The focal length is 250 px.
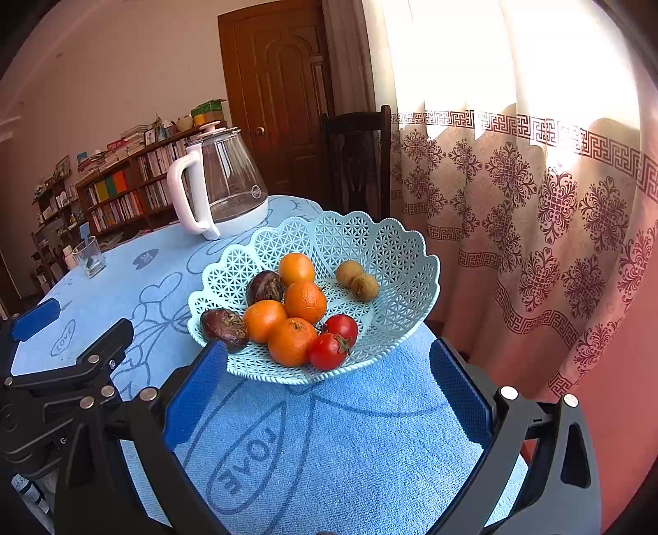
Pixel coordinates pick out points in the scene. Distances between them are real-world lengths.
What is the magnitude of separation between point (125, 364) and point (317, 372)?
21.6 centimetres

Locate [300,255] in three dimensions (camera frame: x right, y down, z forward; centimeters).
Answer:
(-2.7, -1.4, 26.1)

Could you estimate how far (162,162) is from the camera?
5.091 feet

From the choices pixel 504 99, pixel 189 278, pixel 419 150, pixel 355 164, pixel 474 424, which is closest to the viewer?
pixel 474 424

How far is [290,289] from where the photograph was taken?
0.215 metres

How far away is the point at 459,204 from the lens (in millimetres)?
740

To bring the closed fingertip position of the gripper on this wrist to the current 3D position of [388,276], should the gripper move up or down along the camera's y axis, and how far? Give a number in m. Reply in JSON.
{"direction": "up", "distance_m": 0.029}

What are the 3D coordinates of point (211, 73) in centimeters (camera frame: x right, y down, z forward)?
(-89.2, -151.3, 136.6)

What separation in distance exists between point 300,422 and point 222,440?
0.059 metres

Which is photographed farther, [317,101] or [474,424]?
[317,101]

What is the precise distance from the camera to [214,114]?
4.766 ft

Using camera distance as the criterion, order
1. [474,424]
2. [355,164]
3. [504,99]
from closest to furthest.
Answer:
[474,424] < [504,99] < [355,164]

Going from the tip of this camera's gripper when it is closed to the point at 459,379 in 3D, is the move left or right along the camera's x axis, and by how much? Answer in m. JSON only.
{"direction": "right", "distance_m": 0.048}

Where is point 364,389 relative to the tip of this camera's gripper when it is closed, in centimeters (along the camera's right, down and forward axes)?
(2.6, 4.9, 3.6)

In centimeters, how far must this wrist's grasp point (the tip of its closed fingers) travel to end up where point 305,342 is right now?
5.2

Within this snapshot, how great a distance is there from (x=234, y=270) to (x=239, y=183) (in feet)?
0.709

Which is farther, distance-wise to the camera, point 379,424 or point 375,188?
point 375,188

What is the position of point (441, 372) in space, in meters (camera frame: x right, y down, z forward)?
(0.048, 0.043, 0.092)

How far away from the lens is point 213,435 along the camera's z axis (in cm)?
14.0

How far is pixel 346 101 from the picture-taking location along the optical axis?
130.6 centimetres

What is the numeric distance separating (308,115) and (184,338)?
193.5 centimetres

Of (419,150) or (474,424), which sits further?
(419,150)

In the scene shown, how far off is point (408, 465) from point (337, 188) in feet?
4.458

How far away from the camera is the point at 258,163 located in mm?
1835

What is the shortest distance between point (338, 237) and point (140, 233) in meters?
2.314

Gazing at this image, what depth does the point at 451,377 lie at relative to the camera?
83 mm

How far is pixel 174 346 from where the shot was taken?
0.218m
